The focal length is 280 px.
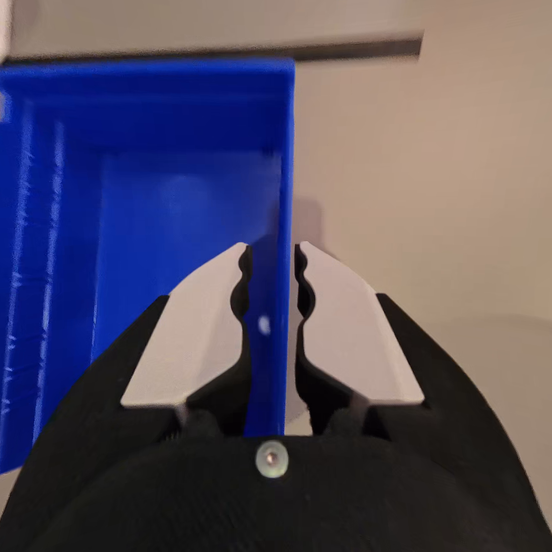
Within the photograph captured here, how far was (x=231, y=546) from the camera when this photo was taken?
0.04 meters

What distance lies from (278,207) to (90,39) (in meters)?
0.27

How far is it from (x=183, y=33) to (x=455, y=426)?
1.252 ft

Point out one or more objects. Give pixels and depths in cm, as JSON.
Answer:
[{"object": "blue bin", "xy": [287, 181], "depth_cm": 17.0}]

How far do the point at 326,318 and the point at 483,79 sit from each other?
31.4 cm

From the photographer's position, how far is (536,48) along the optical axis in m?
0.25

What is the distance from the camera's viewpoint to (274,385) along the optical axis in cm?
20.4

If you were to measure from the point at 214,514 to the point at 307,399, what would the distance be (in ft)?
0.12

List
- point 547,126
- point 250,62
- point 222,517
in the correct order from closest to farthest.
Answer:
point 222,517 < point 250,62 < point 547,126

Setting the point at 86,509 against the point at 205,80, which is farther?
the point at 205,80

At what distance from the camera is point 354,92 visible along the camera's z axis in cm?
26.5

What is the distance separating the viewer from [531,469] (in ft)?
0.83

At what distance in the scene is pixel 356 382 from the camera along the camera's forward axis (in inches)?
2.71

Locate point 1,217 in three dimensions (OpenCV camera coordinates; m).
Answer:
(-0.198, -0.043, 0.202)

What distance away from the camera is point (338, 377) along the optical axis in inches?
2.74

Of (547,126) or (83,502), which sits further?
(547,126)

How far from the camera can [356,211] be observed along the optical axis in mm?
266

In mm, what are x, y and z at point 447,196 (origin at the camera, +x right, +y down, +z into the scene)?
(160, -74, 258)
